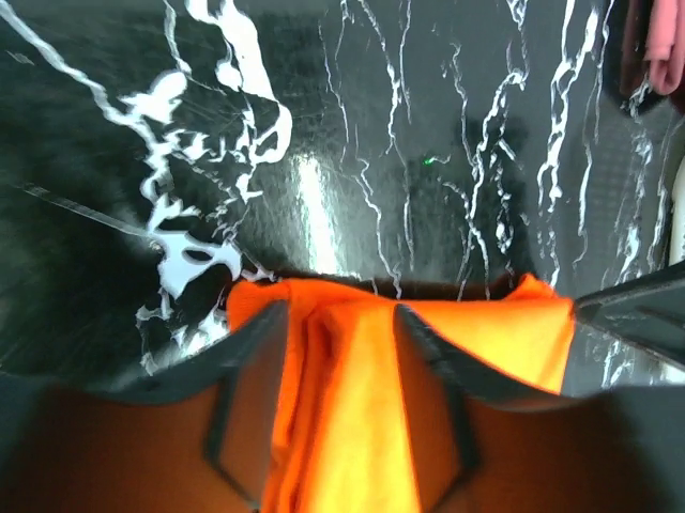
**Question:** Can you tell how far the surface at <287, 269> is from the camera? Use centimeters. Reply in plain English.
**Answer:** The surface at <287, 269> sits 16.0 cm from the camera.

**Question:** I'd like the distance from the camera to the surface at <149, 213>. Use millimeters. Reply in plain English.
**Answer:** Seen from the camera, the surface at <149, 213> lies at a depth of 127 mm.

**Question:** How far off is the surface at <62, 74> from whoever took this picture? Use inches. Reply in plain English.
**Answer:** Along the camera's viewing axis, the surface at <62, 74> is 4.2 in out.

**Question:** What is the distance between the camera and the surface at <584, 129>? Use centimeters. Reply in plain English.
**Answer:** The z-distance from the camera to the surface at <584, 129> is 26.1 cm.

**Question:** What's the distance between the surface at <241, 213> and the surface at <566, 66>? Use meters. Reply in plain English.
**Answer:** The surface at <566, 66> lies at a distance from the surface at <241, 213> of about 0.208 m.

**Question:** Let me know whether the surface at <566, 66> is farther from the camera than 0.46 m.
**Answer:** no

